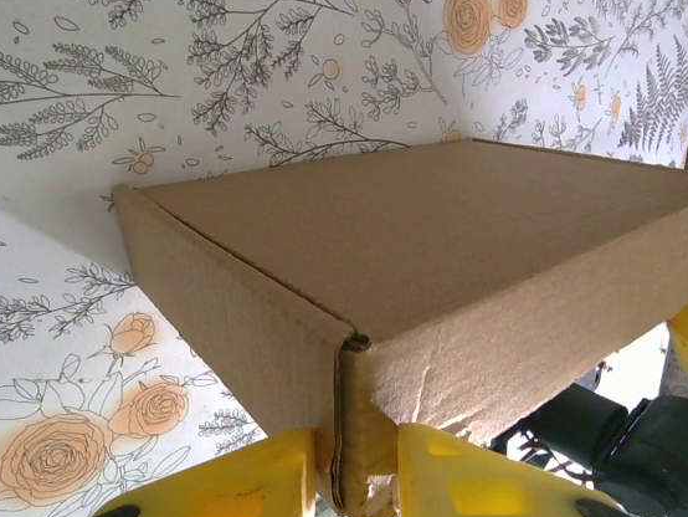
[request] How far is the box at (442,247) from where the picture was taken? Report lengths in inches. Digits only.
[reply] 4.9
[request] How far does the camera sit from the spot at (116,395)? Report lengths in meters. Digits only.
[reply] 0.202
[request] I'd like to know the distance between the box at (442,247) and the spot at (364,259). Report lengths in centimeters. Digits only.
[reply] 2.1
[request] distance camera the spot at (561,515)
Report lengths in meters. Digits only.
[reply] 0.059
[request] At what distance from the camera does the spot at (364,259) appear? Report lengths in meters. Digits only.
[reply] 0.117
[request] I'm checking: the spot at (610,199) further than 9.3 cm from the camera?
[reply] yes
